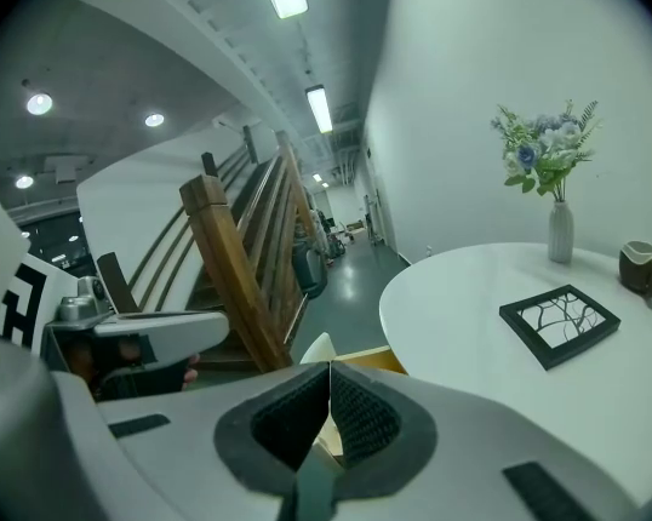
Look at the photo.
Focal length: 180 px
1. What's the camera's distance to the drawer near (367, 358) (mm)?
About 384 mm
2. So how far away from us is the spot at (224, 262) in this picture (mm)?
About 795 mm
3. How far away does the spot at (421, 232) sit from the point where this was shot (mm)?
About 1577 mm
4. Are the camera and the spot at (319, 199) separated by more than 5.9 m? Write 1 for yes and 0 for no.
0
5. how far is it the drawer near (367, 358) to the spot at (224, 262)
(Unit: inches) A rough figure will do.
About 29 in
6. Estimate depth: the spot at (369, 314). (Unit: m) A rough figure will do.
About 1.59 m
